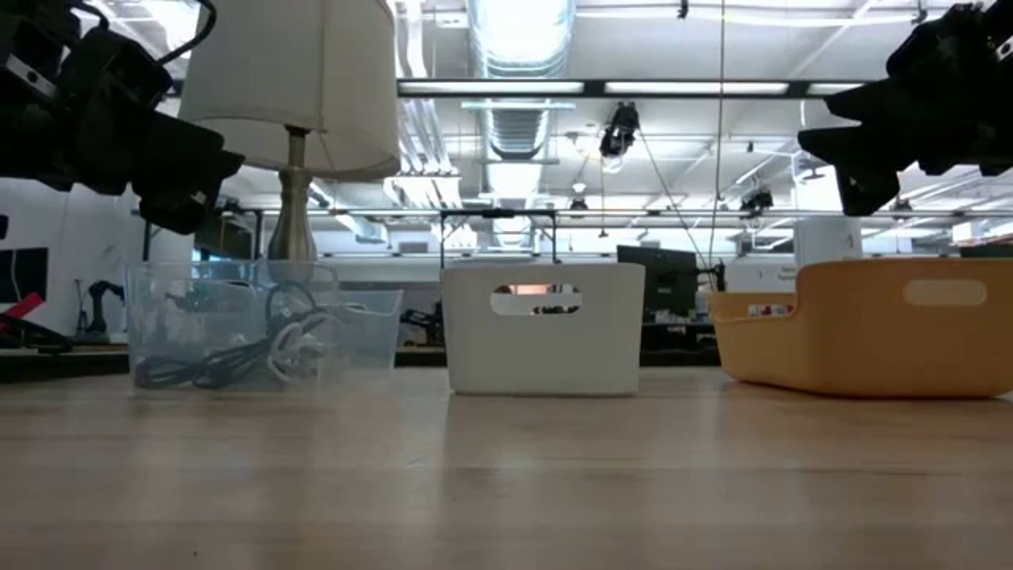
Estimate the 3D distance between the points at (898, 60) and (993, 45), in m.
0.060
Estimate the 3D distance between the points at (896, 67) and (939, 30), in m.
0.040
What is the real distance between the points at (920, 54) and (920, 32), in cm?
1.6
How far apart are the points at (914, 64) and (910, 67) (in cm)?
0.3
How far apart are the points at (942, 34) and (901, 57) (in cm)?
3.4
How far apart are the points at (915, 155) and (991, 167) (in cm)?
5.2
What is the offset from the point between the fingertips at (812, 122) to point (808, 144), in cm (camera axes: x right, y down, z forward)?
0.5, 1.2, 1.4
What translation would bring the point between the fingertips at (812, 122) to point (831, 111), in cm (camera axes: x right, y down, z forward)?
0.0, -0.1, -2.1
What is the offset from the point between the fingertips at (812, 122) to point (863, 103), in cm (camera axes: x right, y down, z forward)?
1.8, -0.4, -2.7
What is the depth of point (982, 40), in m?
0.355
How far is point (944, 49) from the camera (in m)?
0.333
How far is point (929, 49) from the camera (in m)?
0.380
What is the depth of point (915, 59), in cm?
39.2
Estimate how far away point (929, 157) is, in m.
0.382
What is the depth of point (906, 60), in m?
0.399
